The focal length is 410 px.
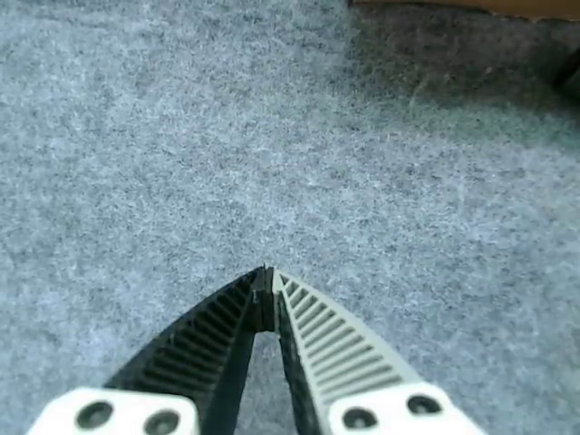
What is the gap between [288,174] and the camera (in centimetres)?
13.6

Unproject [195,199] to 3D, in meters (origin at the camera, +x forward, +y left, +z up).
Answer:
(0.136, 0.029, 0.004)

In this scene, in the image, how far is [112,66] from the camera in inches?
5.49

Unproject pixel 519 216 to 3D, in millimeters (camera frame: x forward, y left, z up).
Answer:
(135, -77, -1)

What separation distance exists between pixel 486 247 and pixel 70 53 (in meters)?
0.153

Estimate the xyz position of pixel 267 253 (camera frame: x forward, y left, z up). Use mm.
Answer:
(134, 5, -13)

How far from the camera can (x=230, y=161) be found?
0.449 ft

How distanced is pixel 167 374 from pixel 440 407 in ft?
0.170

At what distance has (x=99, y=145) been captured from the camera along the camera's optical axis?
137 millimetres

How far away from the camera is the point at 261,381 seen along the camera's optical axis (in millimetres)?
130

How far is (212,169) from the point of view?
0.136m

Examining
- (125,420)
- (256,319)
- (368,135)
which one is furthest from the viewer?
(368,135)

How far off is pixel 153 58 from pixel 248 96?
0.035m

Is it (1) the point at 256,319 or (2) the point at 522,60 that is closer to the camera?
(1) the point at 256,319

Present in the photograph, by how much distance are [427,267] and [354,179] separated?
37mm

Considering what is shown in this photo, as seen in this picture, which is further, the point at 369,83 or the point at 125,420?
the point at 369,83

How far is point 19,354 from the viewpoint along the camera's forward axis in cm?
13.2

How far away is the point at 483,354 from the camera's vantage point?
13.2cm

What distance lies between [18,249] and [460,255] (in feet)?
0.474

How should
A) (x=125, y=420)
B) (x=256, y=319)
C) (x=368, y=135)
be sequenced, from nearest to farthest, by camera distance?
(x=125, y=420) < (x=256, y=319) < (x=368, y=135)

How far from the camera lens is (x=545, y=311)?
0.437 feet

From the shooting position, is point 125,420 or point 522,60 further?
point 522,60

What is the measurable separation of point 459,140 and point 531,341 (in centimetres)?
6.9
